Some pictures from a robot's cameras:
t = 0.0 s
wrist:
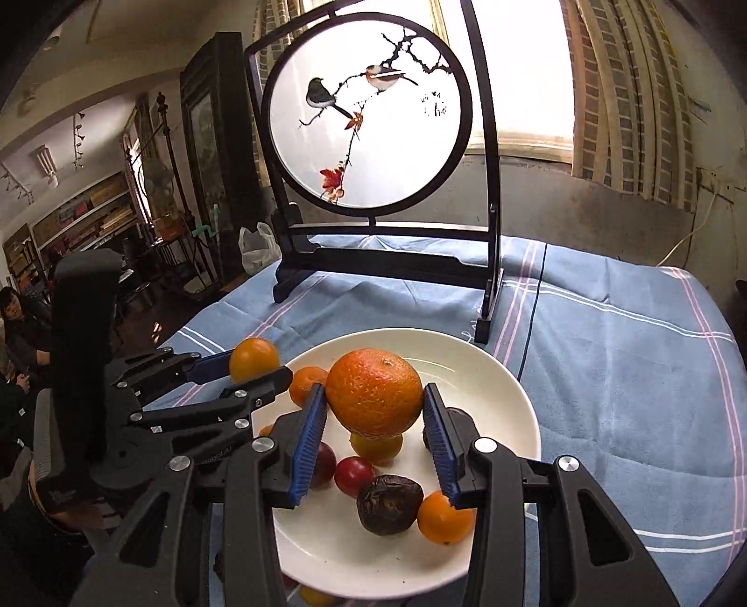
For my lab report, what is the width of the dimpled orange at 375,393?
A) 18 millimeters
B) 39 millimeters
B)
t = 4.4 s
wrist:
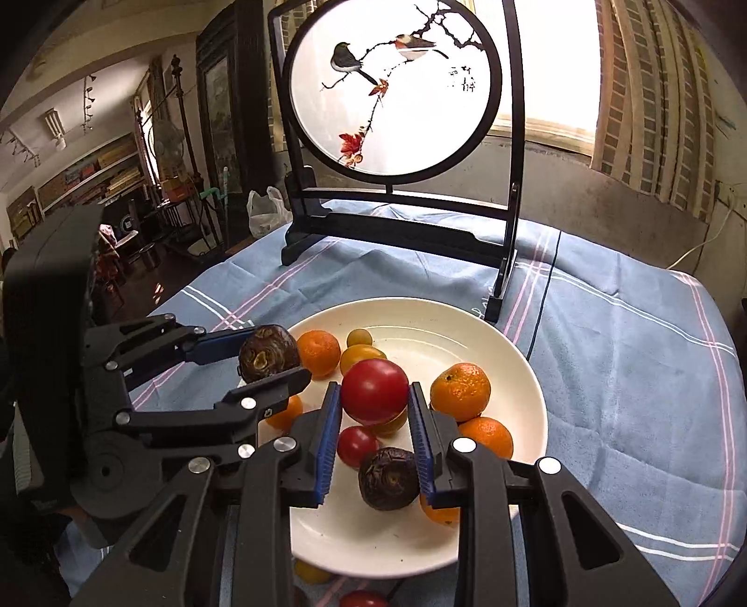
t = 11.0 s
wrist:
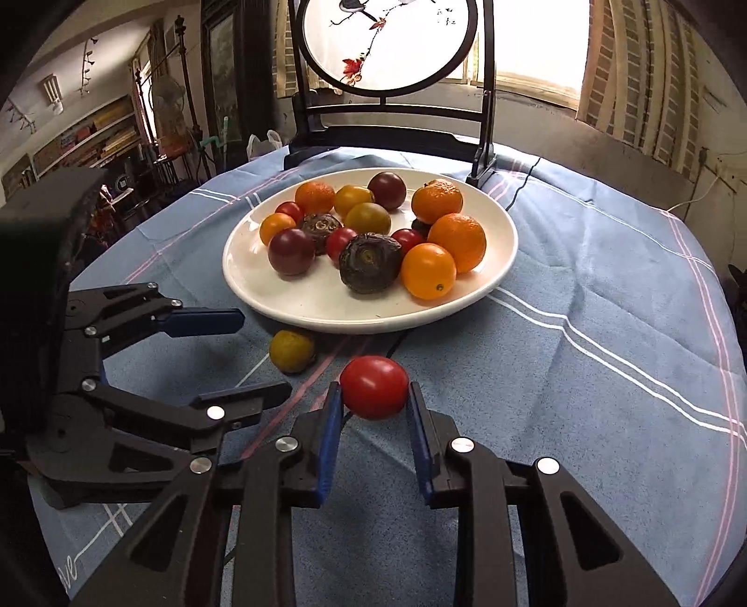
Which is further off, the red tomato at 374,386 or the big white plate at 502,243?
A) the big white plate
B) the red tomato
A)
